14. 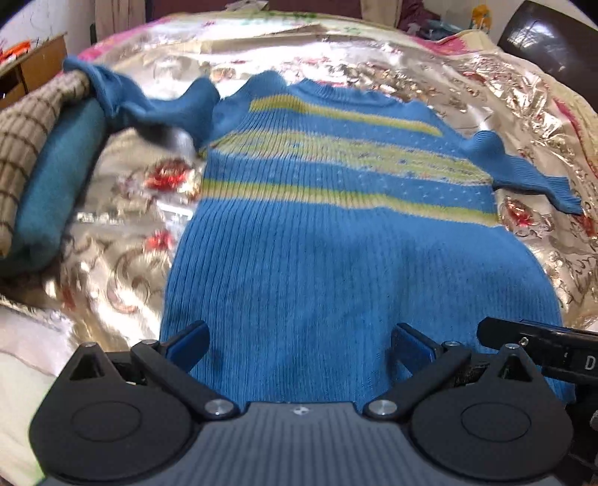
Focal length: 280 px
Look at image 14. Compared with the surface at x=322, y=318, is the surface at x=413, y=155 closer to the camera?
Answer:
no
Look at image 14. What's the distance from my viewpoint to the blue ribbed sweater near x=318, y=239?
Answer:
19.6 centimetres
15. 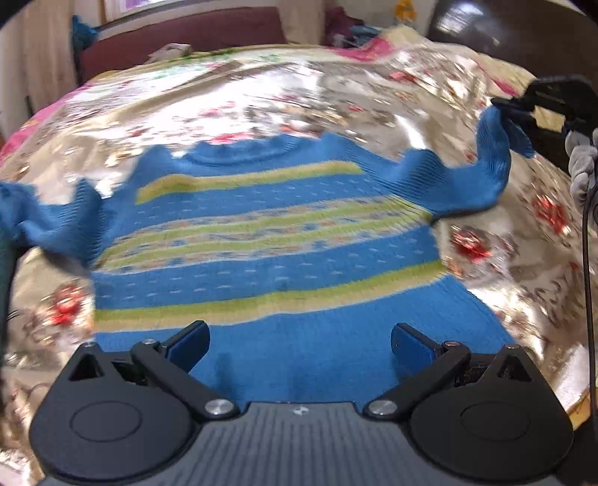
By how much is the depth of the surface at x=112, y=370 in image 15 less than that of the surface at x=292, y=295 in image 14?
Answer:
10.8 centimetres
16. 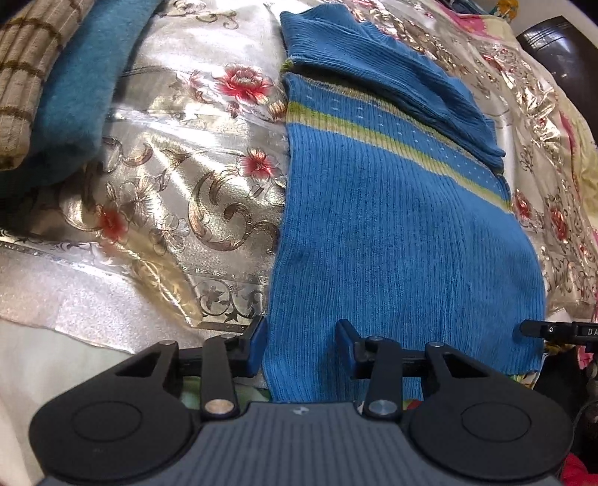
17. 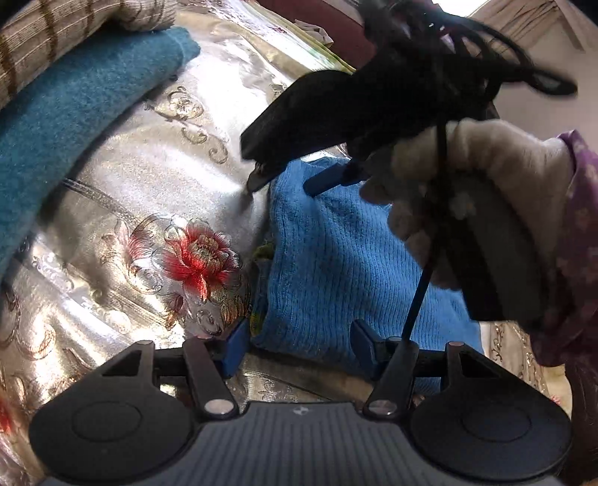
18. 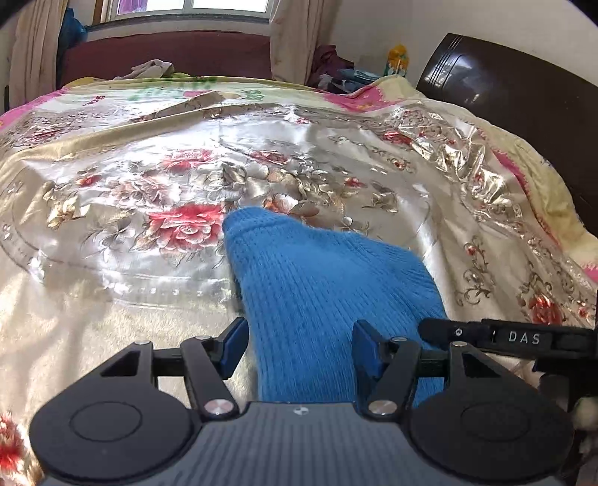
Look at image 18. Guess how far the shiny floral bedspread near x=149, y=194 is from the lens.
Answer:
30.1 centimetres
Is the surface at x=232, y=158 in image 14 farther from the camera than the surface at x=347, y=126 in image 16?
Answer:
yes
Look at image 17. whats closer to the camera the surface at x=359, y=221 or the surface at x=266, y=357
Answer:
the surface at x=266, y=357
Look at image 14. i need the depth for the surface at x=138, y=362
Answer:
7.8 centimetres
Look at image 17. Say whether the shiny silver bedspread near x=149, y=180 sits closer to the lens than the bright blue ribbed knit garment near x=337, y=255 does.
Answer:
yes
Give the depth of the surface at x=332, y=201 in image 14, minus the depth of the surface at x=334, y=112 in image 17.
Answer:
11.0 centimetres
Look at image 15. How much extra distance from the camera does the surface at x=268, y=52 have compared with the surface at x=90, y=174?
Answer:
56.2 centimetres
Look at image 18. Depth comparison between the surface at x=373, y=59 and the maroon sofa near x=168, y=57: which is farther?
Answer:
the surface at x=373, y=59
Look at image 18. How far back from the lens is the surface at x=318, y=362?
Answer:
14.4 centimetres
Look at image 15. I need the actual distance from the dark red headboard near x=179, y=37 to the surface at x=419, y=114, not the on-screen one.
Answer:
187.8 centimetres
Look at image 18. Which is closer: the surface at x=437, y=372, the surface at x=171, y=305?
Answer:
the surface at x=437, y=372
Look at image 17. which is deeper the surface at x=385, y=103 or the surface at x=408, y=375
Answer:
the surface at x=385, y=103
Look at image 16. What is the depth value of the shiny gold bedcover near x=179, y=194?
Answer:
14.7 centimetres
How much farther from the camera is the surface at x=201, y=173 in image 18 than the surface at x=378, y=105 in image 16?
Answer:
11.9 centimetres
